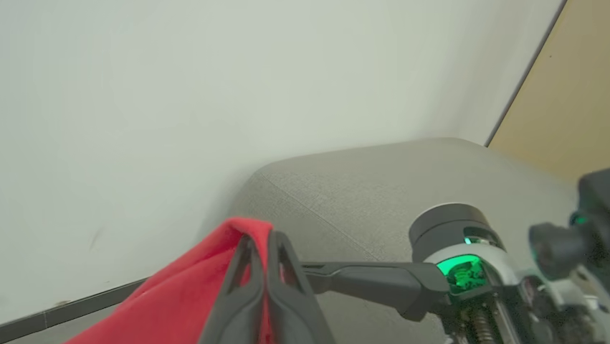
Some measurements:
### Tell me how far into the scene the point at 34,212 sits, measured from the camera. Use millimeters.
The point at 34,212 sits about 499 mm away.

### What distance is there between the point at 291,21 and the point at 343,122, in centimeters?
33.3 cm

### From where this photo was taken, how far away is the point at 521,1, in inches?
53.5 in from the camera.

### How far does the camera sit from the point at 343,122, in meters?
0.946 m, roughly.

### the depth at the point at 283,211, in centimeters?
It's roughly 63.9 cm from the lens.

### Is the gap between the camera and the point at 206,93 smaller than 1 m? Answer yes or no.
yes

